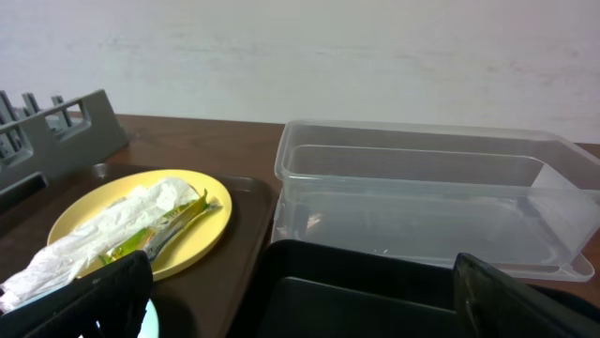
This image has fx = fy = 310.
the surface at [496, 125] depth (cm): 57.1
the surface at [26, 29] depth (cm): 58.6
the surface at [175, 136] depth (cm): 56.0
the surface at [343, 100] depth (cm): 58.3
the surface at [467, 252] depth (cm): 31.3
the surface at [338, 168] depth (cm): 38.7
